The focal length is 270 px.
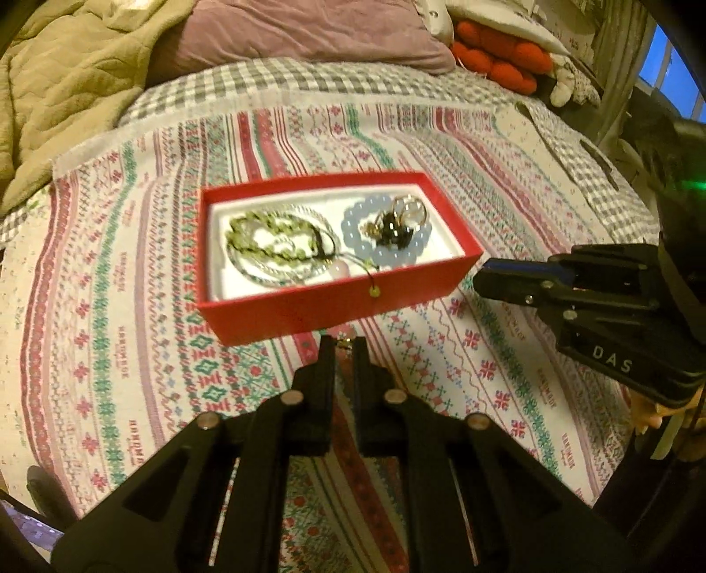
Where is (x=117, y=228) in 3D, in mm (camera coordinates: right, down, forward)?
(-218, -47, 194)

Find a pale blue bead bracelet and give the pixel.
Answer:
[384, 251]

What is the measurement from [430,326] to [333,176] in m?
0.134

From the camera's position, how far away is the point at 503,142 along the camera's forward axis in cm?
38.7

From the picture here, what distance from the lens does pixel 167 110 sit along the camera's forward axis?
0.265m

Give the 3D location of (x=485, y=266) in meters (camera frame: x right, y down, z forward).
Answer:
(0.086, -0.007, 0.147)

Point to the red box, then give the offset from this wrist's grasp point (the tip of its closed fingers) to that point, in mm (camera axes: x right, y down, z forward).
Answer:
[336,309], offset (-3, -16, 33)

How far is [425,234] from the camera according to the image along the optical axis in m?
0.192

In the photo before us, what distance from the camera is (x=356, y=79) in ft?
1.209

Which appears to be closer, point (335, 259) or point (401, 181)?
point (335, 259)

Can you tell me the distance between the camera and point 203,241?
0.148 m

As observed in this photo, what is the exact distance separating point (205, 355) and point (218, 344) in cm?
1.1

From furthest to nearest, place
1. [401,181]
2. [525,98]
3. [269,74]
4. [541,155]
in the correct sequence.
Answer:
[525,98] → [541,155] → [269,74] → [401,181]

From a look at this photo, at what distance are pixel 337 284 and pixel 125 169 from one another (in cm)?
32.5

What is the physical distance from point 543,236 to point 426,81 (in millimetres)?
402

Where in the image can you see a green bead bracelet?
(265,240)

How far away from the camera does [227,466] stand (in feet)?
0.191

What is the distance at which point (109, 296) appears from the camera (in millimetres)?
160

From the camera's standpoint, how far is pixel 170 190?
224 mm

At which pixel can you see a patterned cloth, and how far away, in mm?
[133, 353], 145 mm

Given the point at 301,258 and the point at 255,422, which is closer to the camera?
the point at 255,422
